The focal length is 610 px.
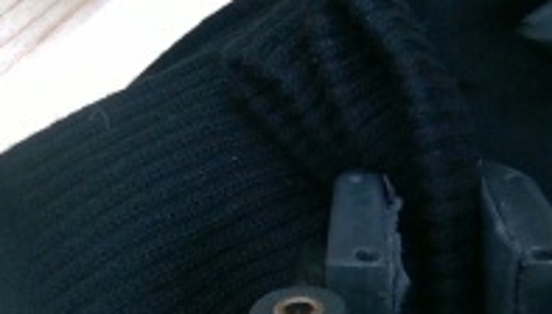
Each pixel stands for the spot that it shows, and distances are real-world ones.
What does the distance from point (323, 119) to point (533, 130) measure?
3.5 cm

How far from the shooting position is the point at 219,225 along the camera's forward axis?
0.290 ft

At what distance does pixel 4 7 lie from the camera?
144 millimetres

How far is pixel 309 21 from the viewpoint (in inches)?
3.56

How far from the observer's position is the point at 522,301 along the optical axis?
0.069 metres

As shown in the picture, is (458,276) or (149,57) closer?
(458,276)

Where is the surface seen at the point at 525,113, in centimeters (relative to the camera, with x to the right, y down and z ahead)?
(4.1, -0.7, 9.4)

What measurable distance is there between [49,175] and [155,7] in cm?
6.5

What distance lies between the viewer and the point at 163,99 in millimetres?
92

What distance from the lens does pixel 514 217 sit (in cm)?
7.7

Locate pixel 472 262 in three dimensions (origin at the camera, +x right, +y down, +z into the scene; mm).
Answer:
(29, 15, 86)

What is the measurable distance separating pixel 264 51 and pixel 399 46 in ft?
0.064

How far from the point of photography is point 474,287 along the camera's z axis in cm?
8.6

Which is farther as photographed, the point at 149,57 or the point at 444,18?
the point at 149,57

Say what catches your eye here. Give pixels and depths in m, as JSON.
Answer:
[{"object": "sock", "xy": [166, 194], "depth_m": 0.088}]

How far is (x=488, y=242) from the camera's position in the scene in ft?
0.266

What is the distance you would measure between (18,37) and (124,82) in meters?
0.025
